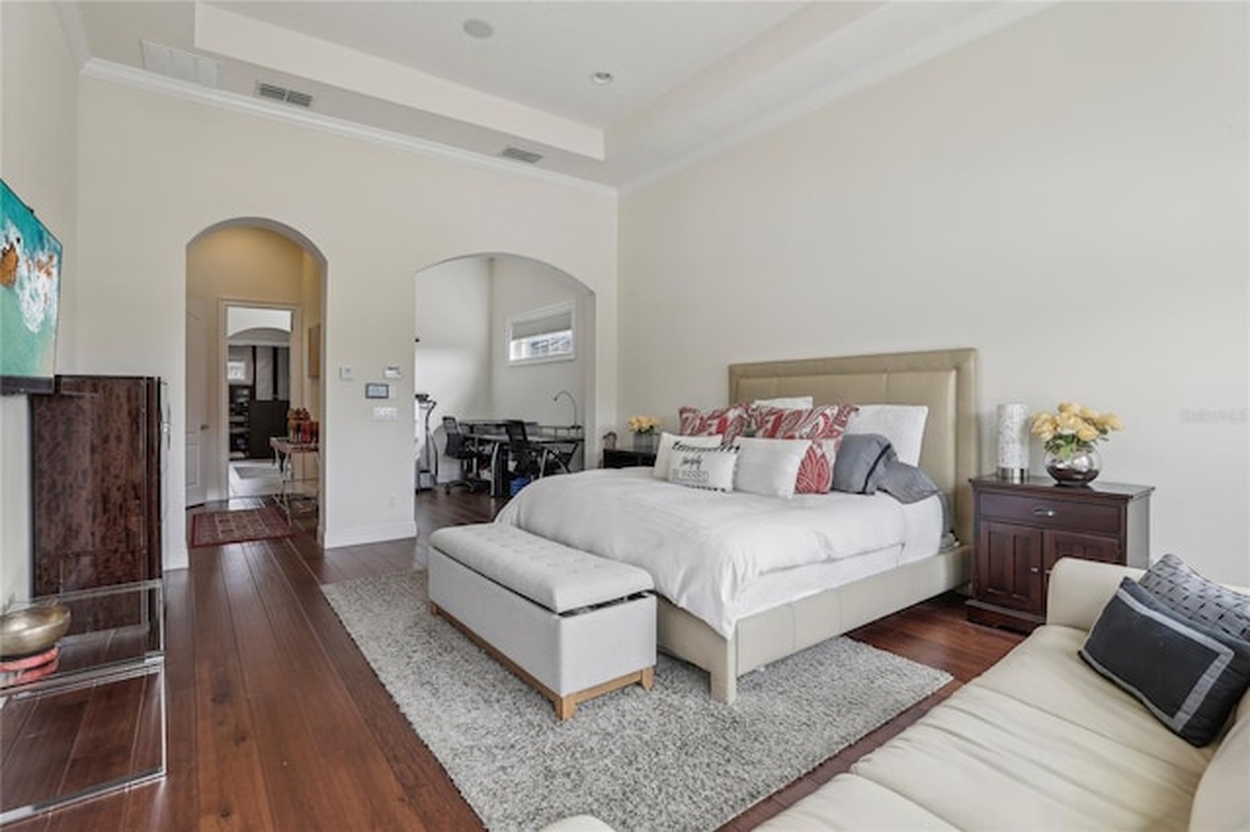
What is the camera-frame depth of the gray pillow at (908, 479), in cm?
347.3
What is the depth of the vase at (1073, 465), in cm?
307.1
